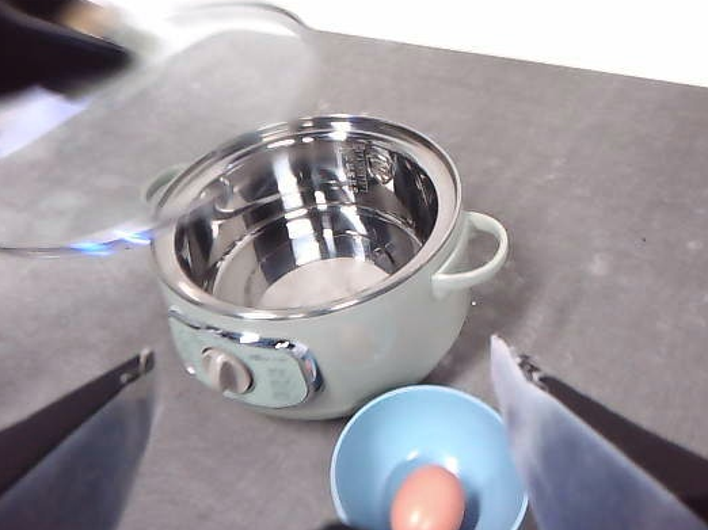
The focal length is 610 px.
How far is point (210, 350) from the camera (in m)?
0.41
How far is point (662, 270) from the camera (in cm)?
52.6
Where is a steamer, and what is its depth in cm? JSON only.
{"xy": [320, 266], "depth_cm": 56.6}
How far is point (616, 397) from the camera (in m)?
0.45
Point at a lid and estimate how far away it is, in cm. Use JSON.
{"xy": [137, 129], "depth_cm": 84.6}
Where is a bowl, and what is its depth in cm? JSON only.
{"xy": [391, 434], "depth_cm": 42.0}
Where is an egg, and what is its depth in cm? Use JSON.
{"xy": [427, 510], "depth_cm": 37.6}
